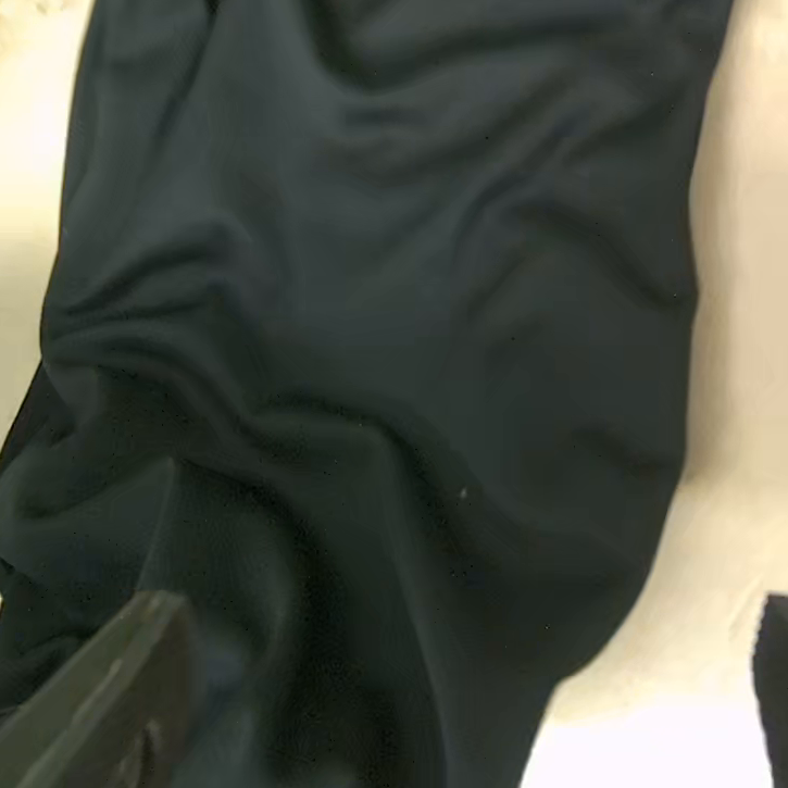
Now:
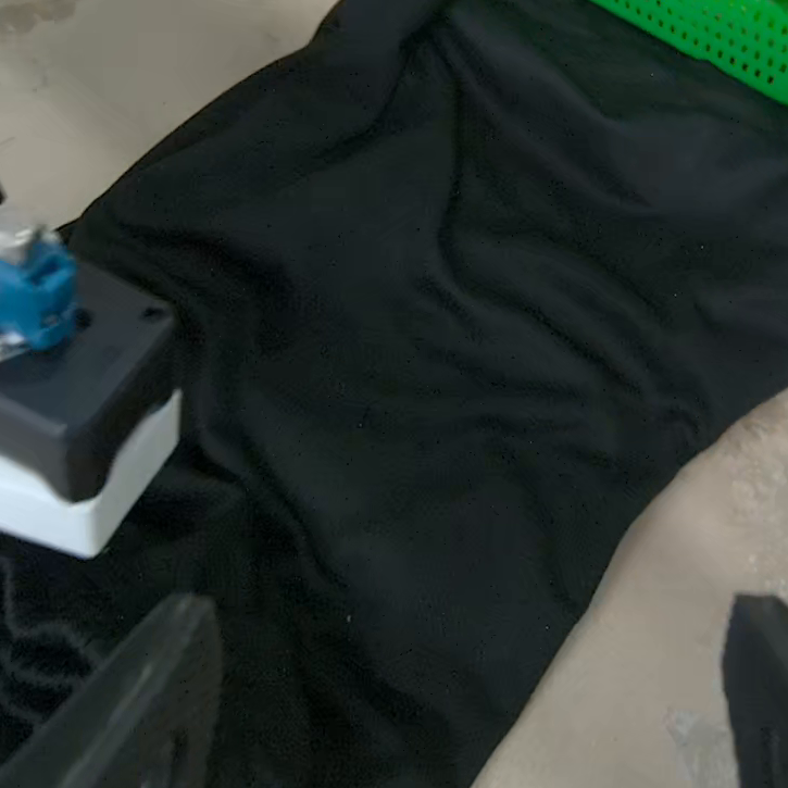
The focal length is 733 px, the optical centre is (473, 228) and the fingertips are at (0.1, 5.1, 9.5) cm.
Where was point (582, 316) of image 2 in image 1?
out of view
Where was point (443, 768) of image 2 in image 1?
[599, 589]
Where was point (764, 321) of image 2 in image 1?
out of view
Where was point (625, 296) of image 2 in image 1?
out of view
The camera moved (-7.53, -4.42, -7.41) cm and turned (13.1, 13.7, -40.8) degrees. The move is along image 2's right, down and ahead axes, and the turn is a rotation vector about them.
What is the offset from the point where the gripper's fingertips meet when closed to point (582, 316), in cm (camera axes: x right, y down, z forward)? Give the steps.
Same point in image 1: out of view, so can't triangulate
Depth by eye ≈ 32.7 cm
Right of the camera ≈ 4.8 cm
Down from the camera ≈ 3.7 cm
Offset = (right, down, depth) - fingertips = (4.8, 3.7, 32.7) - (0.1, 5.1, 9.5) = (4.7, -1.4, 23.2) cm
Is that point where the fingertips would close? no
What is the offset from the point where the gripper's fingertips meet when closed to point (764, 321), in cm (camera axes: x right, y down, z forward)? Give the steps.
Same point in image 1: out of view, so can't triangulate
Depth by eye ≈ 31.6 cm
Right of the camera ≈ 12.6 cm
Down from the camera ≈ 3.7 cm
Offset = (right, down, depth) - fingertips = (12.6, 3.7, 31.6) - (0.1, 5.1, 9.5) = (12.5, -1.4, 22.1) cm
Is that point where the fingertips would close? no
